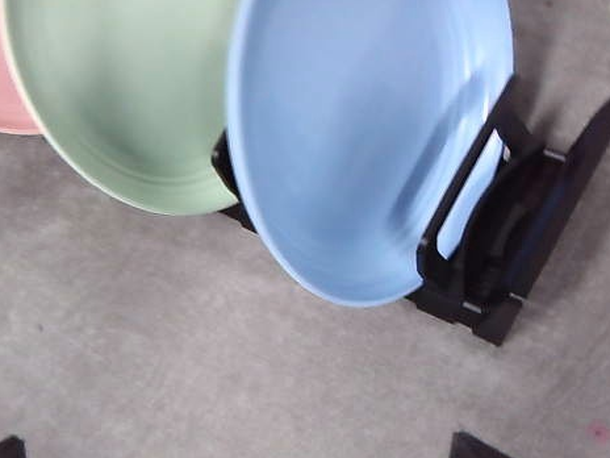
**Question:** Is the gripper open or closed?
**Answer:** Open

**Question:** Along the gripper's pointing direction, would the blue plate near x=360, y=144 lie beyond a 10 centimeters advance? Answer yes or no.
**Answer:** yes

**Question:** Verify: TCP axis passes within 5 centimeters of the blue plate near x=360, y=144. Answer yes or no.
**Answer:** no

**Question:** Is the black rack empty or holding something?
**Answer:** Holding plates

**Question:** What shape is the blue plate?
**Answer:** It is round, appearing as an oval from this angle.

